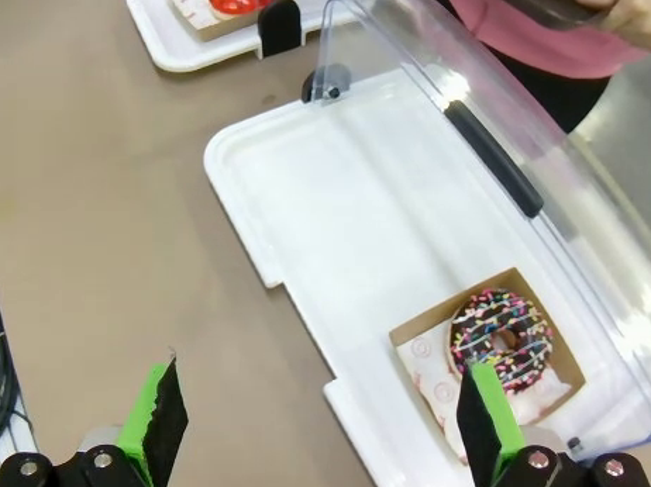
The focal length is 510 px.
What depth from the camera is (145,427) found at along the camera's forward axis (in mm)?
106

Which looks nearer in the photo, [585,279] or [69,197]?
[585,279]

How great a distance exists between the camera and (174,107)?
55.7 cm

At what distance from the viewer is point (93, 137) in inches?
20.98

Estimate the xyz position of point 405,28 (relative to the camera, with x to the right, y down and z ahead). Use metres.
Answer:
(0.064, -0.169, 0.376)

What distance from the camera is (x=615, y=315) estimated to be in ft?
0.903

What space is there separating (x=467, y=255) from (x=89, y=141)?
429 mm

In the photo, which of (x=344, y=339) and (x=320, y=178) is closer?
(x=344, y=339)

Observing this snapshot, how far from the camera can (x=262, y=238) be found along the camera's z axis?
1.515 ft

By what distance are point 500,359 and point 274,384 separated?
19.5 centimetres

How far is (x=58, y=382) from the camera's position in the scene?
1.350 ft

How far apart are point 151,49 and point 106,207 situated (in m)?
0.210

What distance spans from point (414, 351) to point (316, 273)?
115 millimetres

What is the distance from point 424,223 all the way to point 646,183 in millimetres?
1719

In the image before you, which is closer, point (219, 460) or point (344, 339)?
point (219, 460)

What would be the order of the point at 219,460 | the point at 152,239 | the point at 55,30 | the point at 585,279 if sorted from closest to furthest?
1. the point at 585,279
2. the point at 219,460
3. the point at 152,239
4. the point at 55,30

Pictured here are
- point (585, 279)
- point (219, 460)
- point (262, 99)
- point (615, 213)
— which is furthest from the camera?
point (262, 99)

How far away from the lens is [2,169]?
50.8 cm

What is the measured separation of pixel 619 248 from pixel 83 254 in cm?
46.7

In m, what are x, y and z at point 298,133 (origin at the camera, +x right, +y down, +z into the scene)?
(-0.029, -0.118, 0.537)

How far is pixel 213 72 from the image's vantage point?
1.919ft

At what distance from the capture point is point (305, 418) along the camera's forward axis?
0.416m

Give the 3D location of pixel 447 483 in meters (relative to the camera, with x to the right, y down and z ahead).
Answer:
(0.104, 0.203, 0.391)
